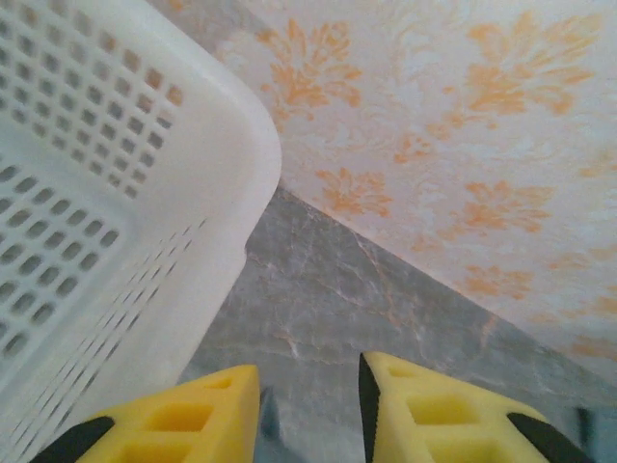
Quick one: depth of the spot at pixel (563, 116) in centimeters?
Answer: 17.1 centimetres
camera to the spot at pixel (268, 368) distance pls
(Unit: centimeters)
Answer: 22.7 centimetres
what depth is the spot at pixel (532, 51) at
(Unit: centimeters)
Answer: 15.3 centimetres
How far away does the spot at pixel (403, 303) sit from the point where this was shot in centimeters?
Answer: 29.4 centimetres
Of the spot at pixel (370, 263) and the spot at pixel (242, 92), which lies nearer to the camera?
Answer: the spot at pixel (242, 92)
